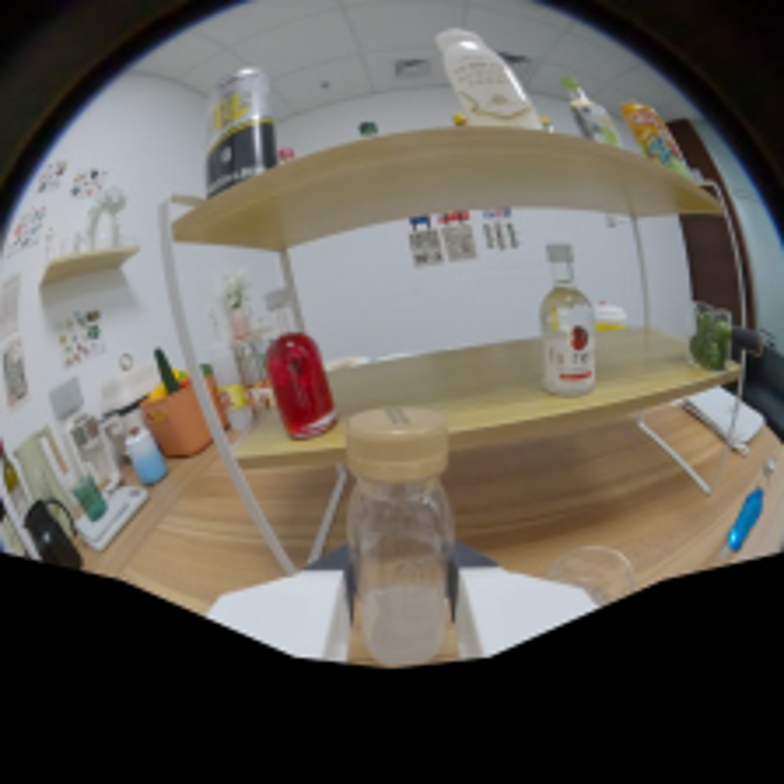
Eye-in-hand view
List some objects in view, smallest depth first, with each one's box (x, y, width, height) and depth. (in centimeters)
1. clear glass cup: [546, 546, 88, 60]; 14.0 cm
2. clear glass liquor bottle: [539, 245, 56, 151]; 16.0 cm
3. red bottle: [266, 290, 70, 151]; 18.4 cm
4. wooden two-tier shelf: [164, 130, 574, 416]; 21.3 cm
5. orange basket: [140, 388, 74, 70]; 54.4 cm
6. white bottle: [210, 343, 42, 87]; 65.6 cm

